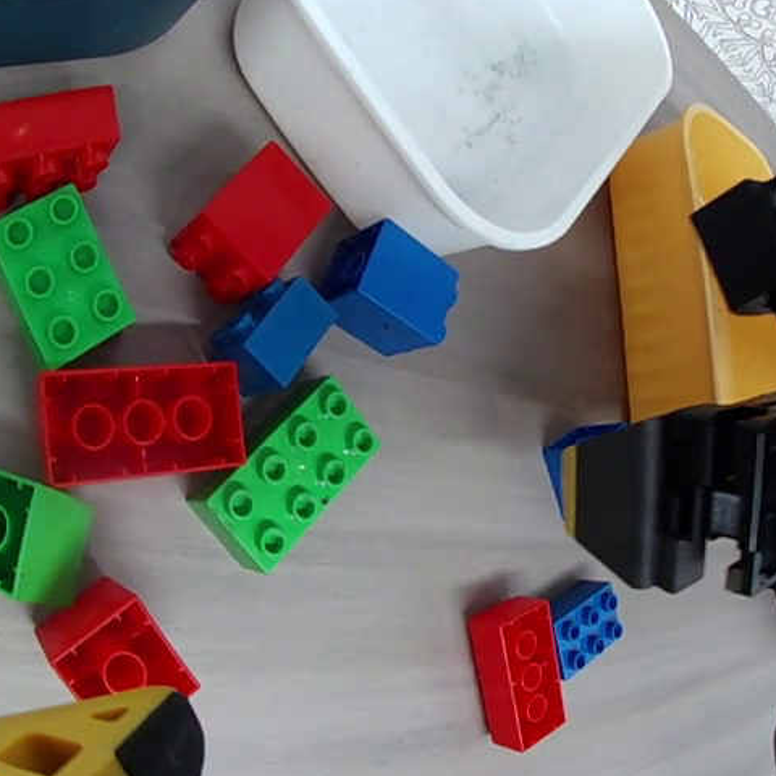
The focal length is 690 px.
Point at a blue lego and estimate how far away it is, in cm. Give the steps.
Location: (390, 291)
Edges: (358, 336), (425, 247)
Size in pixels = √((425 − 358)² + (336 − 247)²) = 111 px
Real size ≈ 4.1 cm
Distance = focal length × real size ÷ size in pixels = 690 × 4.1 ÷ 111 = 25.5 cm
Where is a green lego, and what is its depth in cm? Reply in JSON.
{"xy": [67, 295], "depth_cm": 16.7}
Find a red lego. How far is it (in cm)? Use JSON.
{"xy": [39, 144], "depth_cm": 14.9}
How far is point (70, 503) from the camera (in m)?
0.16
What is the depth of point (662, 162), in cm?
35.1
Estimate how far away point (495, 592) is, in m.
0.30
